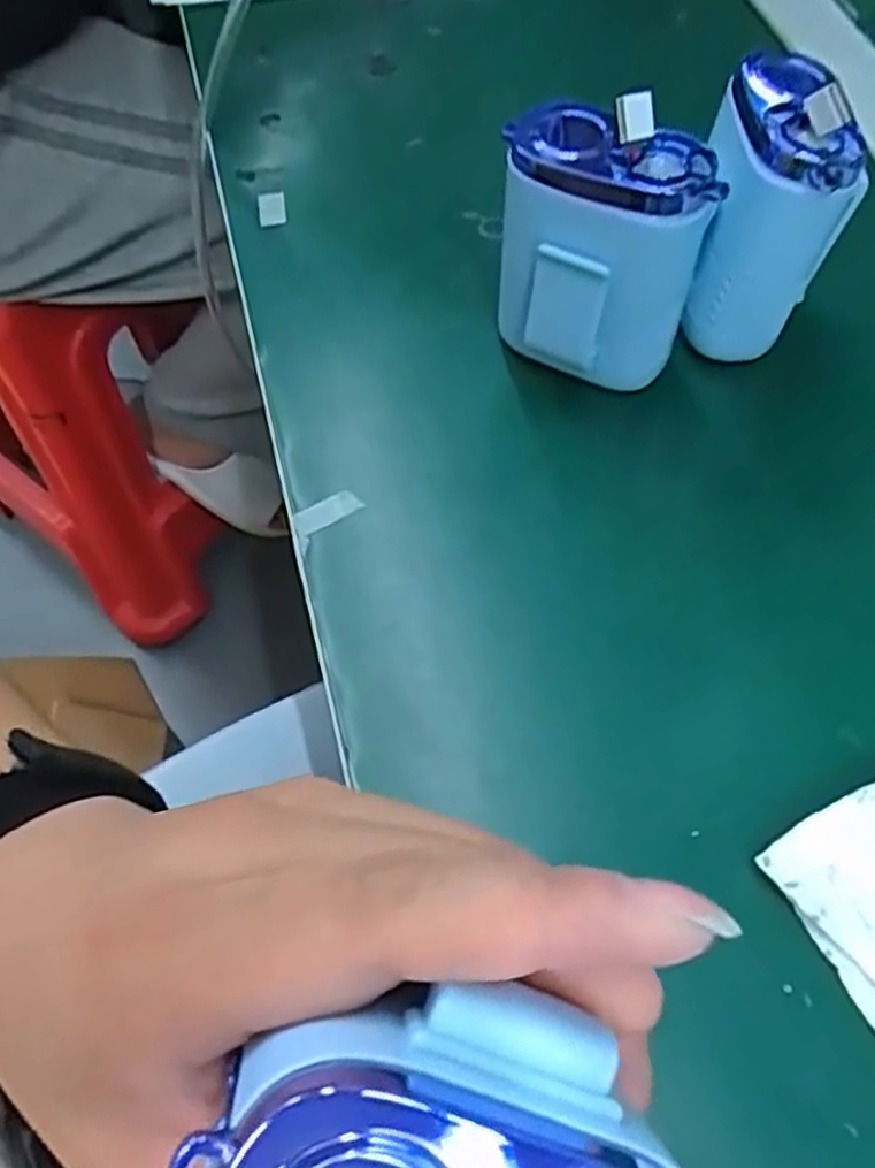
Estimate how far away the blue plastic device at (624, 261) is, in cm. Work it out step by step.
Endpoints: (618, 98), (618, 394)
Physical size ≈ 10.3 cm
Size in pixels = 394 - 98 = 296 px
Focal length ≈ 890 px
Depth = focal length * physical size / size in pixels = 890 * 10.3 / 296 = 31.0 cm
